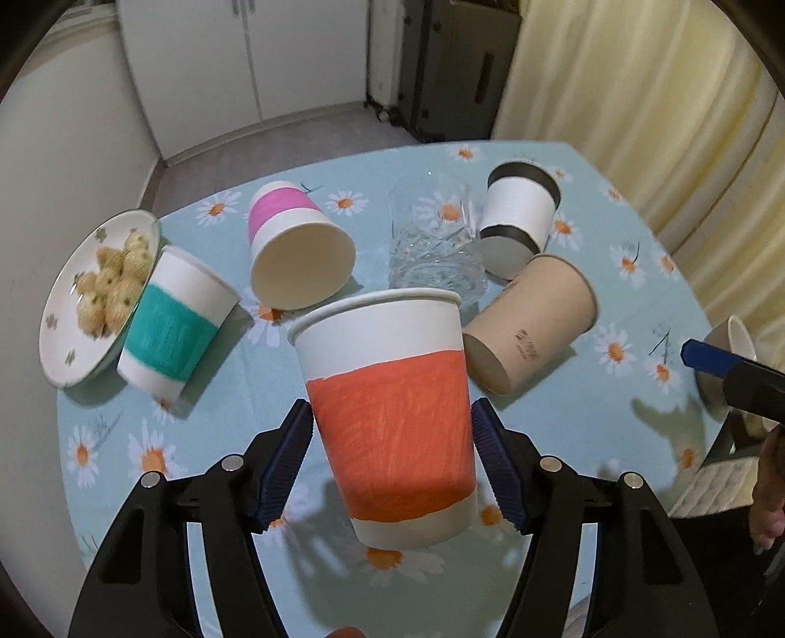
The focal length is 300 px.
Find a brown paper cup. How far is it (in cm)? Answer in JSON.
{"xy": [549, 304], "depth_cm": 17.0}
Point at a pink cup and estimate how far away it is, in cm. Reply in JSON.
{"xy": [303, 255], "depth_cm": 18.4}
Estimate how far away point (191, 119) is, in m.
0.859
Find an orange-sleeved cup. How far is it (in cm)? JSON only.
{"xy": [382, 364], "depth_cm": 9.5}
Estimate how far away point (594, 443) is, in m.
0.188
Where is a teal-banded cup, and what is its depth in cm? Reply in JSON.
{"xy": [186, 302], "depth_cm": 15.7}
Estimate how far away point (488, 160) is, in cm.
33.5
